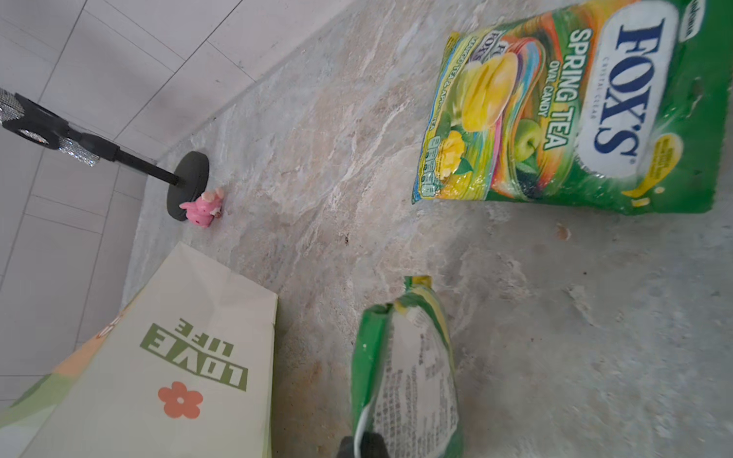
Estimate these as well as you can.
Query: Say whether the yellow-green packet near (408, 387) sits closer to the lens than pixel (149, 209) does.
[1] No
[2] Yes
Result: [2] Yes
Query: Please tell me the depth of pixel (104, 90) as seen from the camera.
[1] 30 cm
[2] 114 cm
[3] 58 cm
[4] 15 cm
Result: [3] 58 cm
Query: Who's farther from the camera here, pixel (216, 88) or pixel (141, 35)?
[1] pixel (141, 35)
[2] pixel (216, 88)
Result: [2] pixel (216, 88)
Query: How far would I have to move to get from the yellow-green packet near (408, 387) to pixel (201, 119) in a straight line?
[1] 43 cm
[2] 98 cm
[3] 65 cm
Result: [3] 65 cm
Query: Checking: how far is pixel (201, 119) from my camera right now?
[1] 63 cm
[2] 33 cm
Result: [1] 63 cm
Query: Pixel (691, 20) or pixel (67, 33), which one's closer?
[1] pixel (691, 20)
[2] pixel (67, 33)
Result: [1] pixel (691, 20)
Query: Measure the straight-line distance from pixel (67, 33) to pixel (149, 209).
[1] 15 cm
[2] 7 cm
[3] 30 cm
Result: [3] 30 cm
